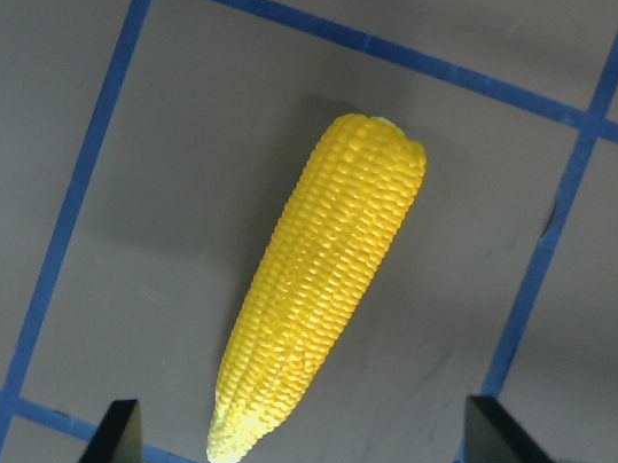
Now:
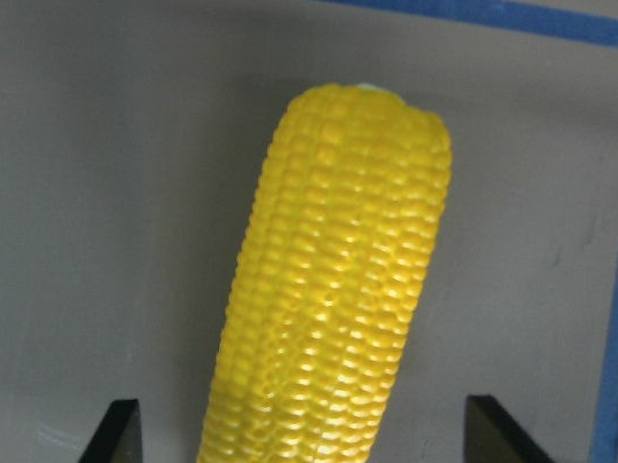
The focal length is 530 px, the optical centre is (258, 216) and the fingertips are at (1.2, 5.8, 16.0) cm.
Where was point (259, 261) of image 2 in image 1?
[297, 208]
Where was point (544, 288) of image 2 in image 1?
[475, 269]
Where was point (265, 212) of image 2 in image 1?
[307, 181]
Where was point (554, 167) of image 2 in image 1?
[499, 193]
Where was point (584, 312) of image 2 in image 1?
[499, 290]
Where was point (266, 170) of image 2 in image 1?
[312, 156]
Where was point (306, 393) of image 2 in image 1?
[309, 286]
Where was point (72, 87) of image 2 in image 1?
[203, 80]
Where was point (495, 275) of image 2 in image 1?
[445, 254]
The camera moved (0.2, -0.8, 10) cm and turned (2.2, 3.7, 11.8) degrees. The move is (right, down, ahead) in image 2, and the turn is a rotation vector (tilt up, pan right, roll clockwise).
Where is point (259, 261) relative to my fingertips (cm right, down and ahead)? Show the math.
Same point in image 1: (297, 208)
Lens distortion: small
Without the rotation = (297, 208) rotated by (-2.2, -3.7, -11.8) degrees = (263, 224)
Disparity in y = 224 − 261 = -37 px
Pixels from centre = 224 − 216 = 8 px
Depth = (focal length × move down − pixels from centre × move ahead) ÷ disparity = (530 × (-0.8) − 8 × 10) ÷ (-37) = (-424 − 80) ÷ (-37) = -504 ÷ (-37) = 13.6 cm
Right of the camera = (x − centre x) × depth ÷ focal length = (259 − 258) × 13.6 ÷ 530 = 0.0 cm
Down from the camera = (y − centre y) × depth ÷ focal length = (261 − 216) × 13.6 ÷ 530 = 1.2 cm
Offset = (right, down, depth) − fingertips = (0.0, 1.2, 13.6) − (1.2, 5.8, 16.0) = (-1.2, -4.6, -2.4) cm
Would closing now pinch that exact spot? no
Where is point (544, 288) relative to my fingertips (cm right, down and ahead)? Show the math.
Same point in image 1: (475, 269)
Lens distortion: small
Without the rotation = (475, 269) rotated by (-2.2, -3.7, -11.8) degrees = (445, 247)
Disparity in x = 445 − 544 = -99 px
Pixels from centre = 445 − 258 = 187 px
Depth = (focal length × move right − pixels from centre × move ahead) ÷ disparity = (530 × 0.2 − 187 × 10) ÷ (-99) = (106 − 1870) ÷ (-99) = -1764 ÷ (-99) = 17.8 cm
Right of the camera = (x − centre x) × depth ÷ focal length = (544 − 258) × 17.8 ÷ 530 = 9.6 cm
Down from the camera = (y − centre y) × depth ÷ focal length = (288 − 216) × 17.8 ÷ 530 = 2.4 cm
Offset = (right, down, depth) − fingertips = (9.6, 2.4, 17.8) − (1.2, 5.8, 16.0) = (8.4, -3.4, 1.8) cm
Would closing now pinch that exact spot? no
